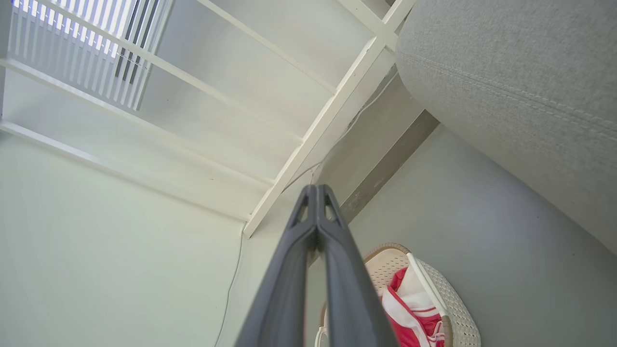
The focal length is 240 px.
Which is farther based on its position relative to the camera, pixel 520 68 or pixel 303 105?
pixel 303 105

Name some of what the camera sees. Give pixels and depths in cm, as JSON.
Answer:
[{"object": "basket", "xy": [455, 308], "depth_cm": 34.7}]

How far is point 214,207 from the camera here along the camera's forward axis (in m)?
0.87

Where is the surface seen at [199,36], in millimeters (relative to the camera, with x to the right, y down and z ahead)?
(-382, -474, 800)

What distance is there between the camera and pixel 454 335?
29.3cm

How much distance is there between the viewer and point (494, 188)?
17.69 inches

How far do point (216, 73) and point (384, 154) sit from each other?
67.5cm

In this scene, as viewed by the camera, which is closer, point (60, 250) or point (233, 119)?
point (60, 250)

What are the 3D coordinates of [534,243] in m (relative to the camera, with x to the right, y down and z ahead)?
(0.364, 0.116, 0.360)

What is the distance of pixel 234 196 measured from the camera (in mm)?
945

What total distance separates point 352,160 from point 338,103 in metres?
0.21

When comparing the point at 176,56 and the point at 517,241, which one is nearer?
the point at 517,241

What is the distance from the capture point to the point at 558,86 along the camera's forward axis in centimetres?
15.0

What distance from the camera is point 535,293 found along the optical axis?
0.33m

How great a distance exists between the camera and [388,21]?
62.4 centimetres

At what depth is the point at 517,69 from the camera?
0.18 meters

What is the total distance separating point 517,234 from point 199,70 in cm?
101.4

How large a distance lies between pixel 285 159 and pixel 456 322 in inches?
34.02
